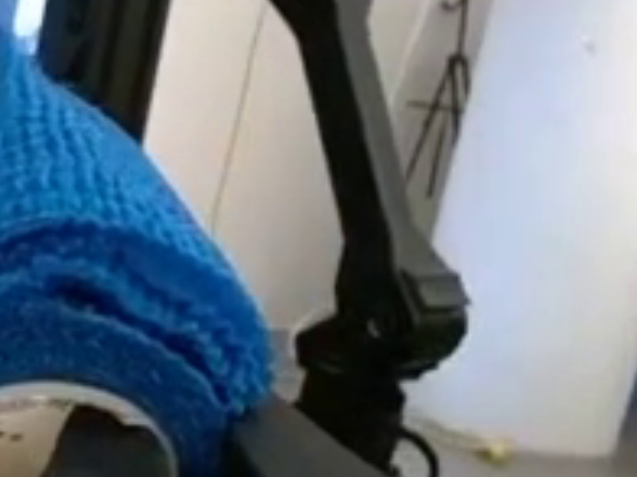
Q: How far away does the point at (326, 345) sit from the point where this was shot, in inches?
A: 26.9 in, roughly.
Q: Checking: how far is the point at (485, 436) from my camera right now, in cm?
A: About 325.1 cm from the camera.
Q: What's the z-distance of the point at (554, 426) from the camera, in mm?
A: 3281 mm.
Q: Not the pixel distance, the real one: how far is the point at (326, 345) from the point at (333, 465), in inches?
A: roughly 23.7 in
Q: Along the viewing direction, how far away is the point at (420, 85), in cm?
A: The camera is 350.9 cm from the point at (420, 85).
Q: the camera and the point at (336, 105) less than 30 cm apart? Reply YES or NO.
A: NO.
